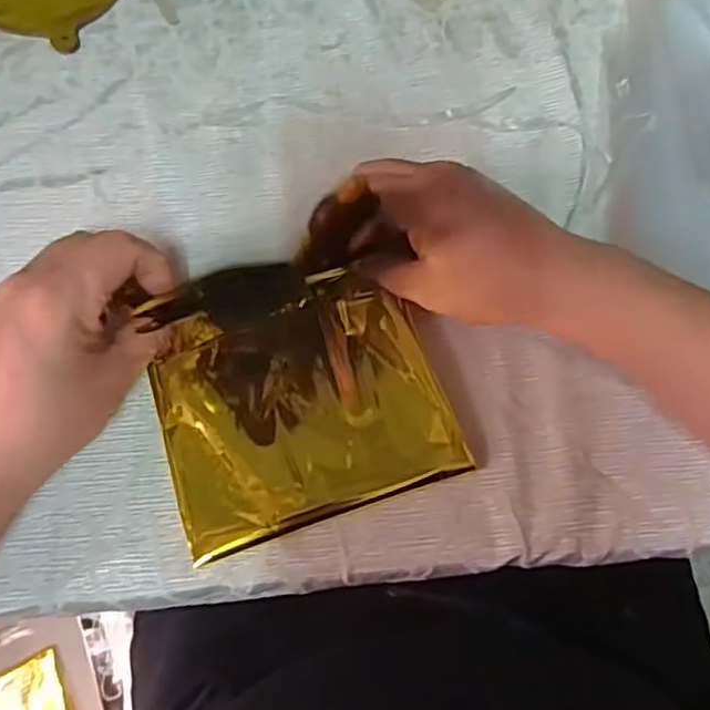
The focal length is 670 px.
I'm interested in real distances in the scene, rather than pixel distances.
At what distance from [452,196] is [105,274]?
15.1 cm

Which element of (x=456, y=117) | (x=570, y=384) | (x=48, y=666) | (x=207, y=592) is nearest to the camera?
(x=207, y=592)

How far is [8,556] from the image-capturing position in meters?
0.294

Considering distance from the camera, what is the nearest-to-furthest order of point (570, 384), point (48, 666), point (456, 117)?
point (570, 384) → point (456, 117) → point (48, 666)

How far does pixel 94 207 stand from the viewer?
356mm

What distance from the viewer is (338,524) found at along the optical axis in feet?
1.017

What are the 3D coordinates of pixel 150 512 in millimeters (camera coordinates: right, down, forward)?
(-93, 70, 308)

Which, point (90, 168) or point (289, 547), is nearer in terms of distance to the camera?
point (289, 547)

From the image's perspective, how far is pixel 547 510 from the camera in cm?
31.8

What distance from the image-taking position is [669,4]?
386 mm

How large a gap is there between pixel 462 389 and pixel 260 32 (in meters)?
0.249

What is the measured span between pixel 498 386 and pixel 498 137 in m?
0.147

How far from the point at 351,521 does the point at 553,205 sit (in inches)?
8.00

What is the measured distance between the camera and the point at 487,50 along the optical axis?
0.401m

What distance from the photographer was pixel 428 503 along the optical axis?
319mm

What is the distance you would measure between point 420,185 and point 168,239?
142mm

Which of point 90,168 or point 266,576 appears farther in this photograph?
point 90,168

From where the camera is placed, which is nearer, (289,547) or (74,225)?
(289,547)

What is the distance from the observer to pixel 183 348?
0.329 m

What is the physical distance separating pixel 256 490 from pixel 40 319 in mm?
119

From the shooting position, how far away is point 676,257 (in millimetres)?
355

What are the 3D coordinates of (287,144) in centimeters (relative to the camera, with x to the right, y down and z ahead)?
(-3.9, -12.2, 37.6)

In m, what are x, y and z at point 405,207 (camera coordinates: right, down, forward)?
(0.022, -0.066, 0.292)
